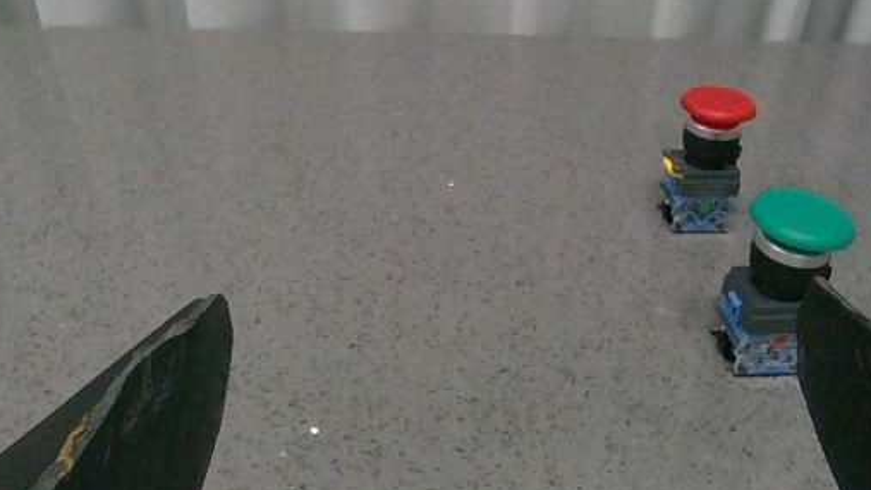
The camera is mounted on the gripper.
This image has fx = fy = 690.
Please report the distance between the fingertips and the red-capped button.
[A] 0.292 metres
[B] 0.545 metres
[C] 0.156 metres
[A]
